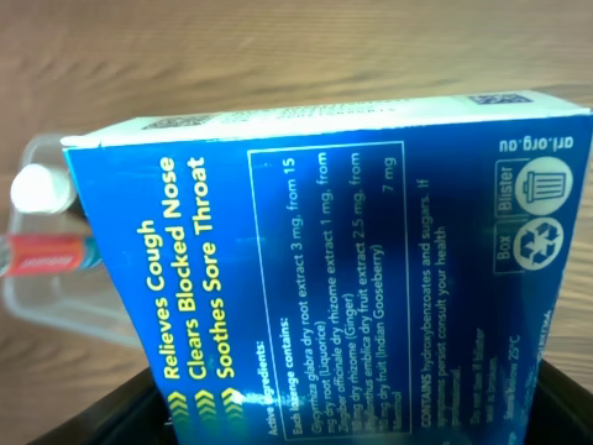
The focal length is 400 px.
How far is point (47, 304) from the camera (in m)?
0.40
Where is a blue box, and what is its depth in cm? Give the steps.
Position in the image: (335, 239)
Opposite edges: (121, 295), (565, 264)
Size in pixels = sqrt((565 - 121)^2 + (295 - 264)^2) = 445 px
Real size: about 7.4 cm
Distance = focal length * real size / size in pixels = 400 * 7.4 / 445 = 6.7 cm
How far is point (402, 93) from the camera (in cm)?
33.3
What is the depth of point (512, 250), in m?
0.06
